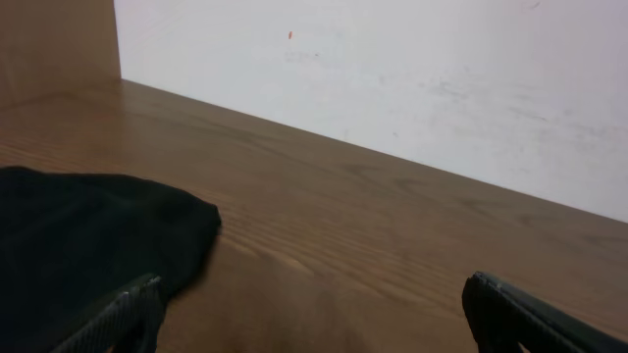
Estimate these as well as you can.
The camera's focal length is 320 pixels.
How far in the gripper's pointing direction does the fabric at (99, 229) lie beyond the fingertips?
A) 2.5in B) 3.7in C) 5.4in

C

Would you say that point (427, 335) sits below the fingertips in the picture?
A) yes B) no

A

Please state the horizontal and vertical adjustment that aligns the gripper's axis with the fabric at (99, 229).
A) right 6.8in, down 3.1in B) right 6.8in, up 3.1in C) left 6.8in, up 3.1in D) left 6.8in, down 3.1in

D

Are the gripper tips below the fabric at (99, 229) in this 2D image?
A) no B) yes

B

